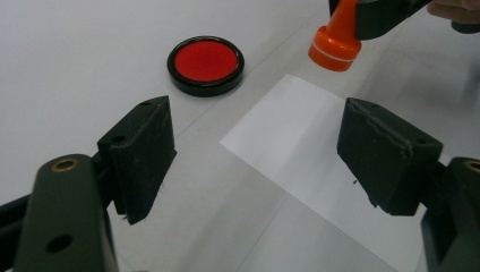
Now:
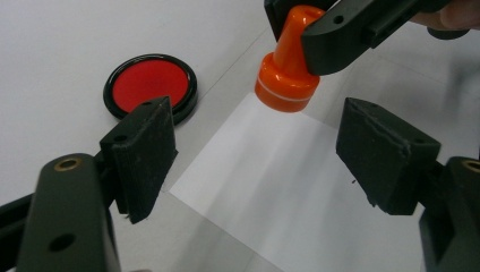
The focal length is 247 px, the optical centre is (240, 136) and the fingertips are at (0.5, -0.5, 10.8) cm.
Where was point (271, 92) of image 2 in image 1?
[323, 53]
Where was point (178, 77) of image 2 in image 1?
[228, 56]
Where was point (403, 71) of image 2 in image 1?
[425, 68]
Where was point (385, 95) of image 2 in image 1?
[407, 86]
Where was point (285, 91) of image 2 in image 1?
[335, 51]
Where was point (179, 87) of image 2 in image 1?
[229, 63]
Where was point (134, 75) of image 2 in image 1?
[192, 51]
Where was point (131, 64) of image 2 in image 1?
[191, 42]
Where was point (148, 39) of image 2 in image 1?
[202, 25]
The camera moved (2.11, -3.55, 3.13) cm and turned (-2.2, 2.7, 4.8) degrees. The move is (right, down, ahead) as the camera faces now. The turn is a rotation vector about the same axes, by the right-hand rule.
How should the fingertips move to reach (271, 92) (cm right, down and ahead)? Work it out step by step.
Match in image 1: (323, 53)
Lens distortion: small
With the camera's turn undone = (323, 53) rotated by (2.2, -2.7, -4.8) degrees = (304, 37)
Parallax in y = 37 − 92 = -55 px
Pixels from centre = 37 − 136 = -99 px
Depth = (focal length × move down − pixels from centre × move ahead) ÷ parallax = (247 × (-3.55) − (-99) × 3.13) ÷ (-55) = (-876.85 − (-309.87)) ÷ (-55) = -566.98 ÷ (-55) = 10.3 cm
Right of the camera = (x − centre x) × depth ÷ focal length = (271 − 240) × 10.3 ÷ 247 = 1.3 cm
Down from the camera = (y − centre y) × depth ÷ focal length = (92 − 136) × 10.3 ÷ 247 = -1.8 cm
From the fingertips = (right, down, depth) − fingertips = (1.3, -1.8, 10.3) − (0.5, -0.5, 10.8) = (0.8, -1.3, -0.5) cm
Between the fingers? maybe
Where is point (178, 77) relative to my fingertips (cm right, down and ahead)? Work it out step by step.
Match in image 1: (228, 56)
Lens distortion: small
With the camera's turn undone = (228, 56) rotated by (2.2, -2.7, -4.8) degrees = (209, 47)
Parallax in x = 209 − 178 = 31 px
Pixels from centre = 209 − 240 = -31 px
Depth = (focal length × move right − pixels from centre × move ahead) ÷ parallax = (247 × 2.11 − (-31) × 3.13) ÷ 31 = (521.17 − (-97.03)) ÷ 31 = 618.2 ÷ 31 = 19.9 cm
Right of the camera = (x − centre x) × depth ÷ focal length = (178 − 240) × 19.9 ÷ 247 = -5.0 cm
Down from the camera = (y − centre y) × depth ÷ focal length = (77 − 136) × 19.9 ÷ 247 = -4.8 cm
From the fingertips = (right, down, depth) − fingertips = (-5.0, -4.8, 19.9) − (0.5, -0.5, 10.8) = (-5.5, -4.3, 9.1) cm
Between the fingers? no
